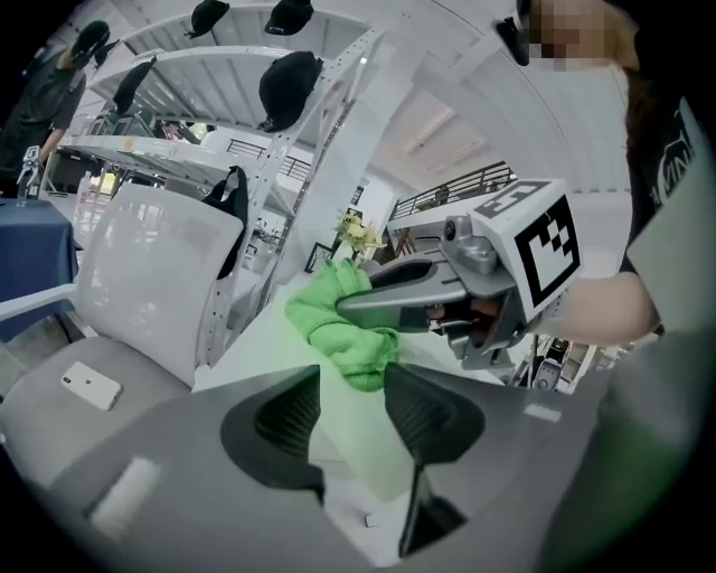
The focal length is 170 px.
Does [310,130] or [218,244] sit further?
[310,130]

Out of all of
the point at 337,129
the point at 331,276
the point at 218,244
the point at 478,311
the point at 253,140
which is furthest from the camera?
the point at 253,140

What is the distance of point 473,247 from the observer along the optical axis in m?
0.10

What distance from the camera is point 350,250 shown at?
0.67m

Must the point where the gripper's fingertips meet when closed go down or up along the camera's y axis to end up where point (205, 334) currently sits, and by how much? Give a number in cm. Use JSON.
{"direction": "down", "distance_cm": 8.4}

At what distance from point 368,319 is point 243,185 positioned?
0.41 m

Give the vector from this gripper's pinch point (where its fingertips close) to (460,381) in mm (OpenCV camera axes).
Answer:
(50, 0, -35)

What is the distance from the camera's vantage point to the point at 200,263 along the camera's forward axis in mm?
269

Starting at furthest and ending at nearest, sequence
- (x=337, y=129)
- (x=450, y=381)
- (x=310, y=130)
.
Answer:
(x=337, y=129)
(x=310, y=130)
(x=450, y=381)

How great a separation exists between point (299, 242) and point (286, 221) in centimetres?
17.8

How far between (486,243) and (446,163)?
5712mm

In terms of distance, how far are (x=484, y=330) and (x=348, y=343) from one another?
107mm

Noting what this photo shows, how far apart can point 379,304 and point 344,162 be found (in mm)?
902

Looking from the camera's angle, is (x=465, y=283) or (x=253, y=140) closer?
(x=465, y=283)

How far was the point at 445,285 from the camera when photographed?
0.11 meters

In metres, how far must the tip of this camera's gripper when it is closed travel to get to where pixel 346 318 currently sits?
0.04

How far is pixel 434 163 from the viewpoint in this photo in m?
4.11

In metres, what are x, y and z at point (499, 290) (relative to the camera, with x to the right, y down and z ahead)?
(0.084, 0.004, 0.079)

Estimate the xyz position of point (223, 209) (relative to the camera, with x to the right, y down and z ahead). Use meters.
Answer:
(-0.295, -0.166, 0.308)

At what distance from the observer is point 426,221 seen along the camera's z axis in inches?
166.76

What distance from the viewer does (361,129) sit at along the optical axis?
73.2cm

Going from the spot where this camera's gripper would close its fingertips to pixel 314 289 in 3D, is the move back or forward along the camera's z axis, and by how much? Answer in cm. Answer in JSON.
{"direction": "forward", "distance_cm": 4.3}

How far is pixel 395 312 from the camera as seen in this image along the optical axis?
0.12 meters

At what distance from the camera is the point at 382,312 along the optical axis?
122 millimetres

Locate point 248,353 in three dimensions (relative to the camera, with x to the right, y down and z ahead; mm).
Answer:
(-113, 76, 158)

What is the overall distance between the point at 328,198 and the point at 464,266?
815 mm

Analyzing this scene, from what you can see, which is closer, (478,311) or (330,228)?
(478,311)
